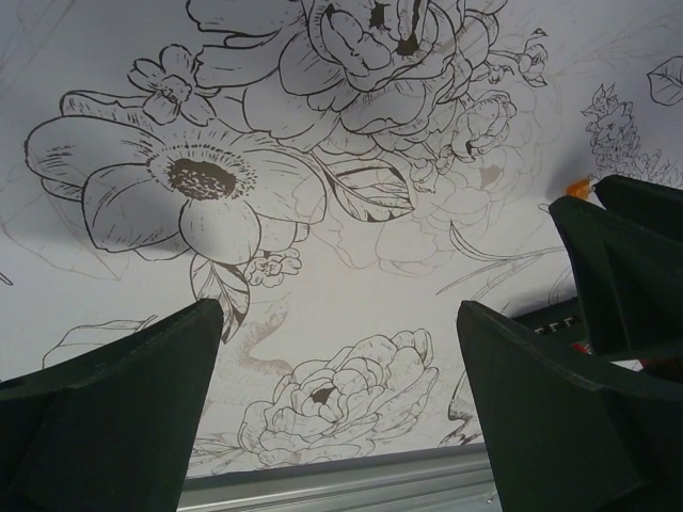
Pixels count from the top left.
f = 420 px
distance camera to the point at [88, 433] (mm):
73
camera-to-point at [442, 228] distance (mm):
206
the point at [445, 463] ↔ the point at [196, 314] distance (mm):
342
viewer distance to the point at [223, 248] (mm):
166
